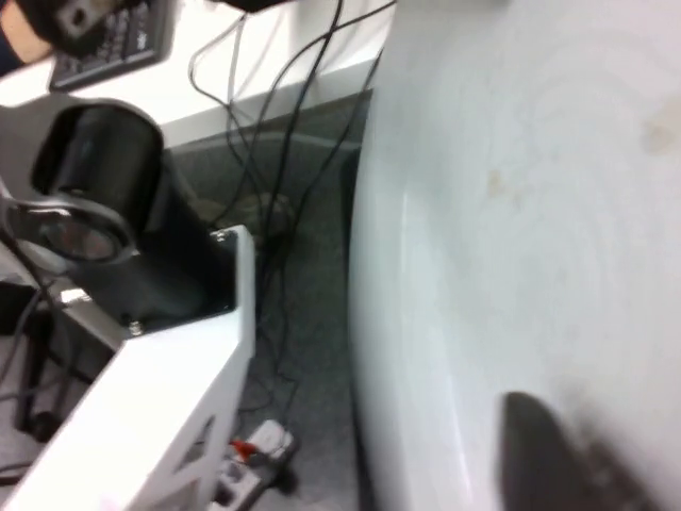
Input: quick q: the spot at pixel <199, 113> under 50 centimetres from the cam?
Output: No
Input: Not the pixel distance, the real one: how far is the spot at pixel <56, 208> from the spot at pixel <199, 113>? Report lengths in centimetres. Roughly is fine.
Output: Around 37 centimetres
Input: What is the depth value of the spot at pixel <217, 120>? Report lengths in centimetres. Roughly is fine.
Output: Around 74 centimetres
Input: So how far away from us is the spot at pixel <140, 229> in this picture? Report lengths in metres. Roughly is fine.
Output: Around 0.45 metres
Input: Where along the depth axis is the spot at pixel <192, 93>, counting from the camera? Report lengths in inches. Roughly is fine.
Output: Around 29 inches
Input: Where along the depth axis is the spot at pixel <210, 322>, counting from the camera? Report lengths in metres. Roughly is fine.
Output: Around 0.51 metres
